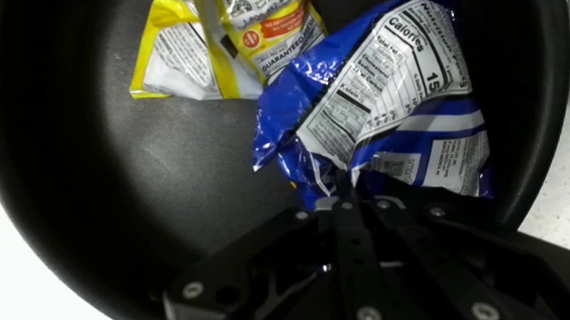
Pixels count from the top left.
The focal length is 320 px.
> I want to know how far the blue bag near [374, 102] is from the camera. (in cm)
14.4
> What's the range from the camera to point [33, 242] in cm?
16.1
> What's farther from the viewpoint: point [368, 114] or point [332, 25]?
point [332, 25]
> What depth would a depth sensor at the camera report for point [181, 16] in cm?
15.2
> Which object has the greater depth, point [465, 255] or point [428, 83]?
point [428, 83]
> Can you tell how far point [73, 26] is from the camera in cm?
18.0
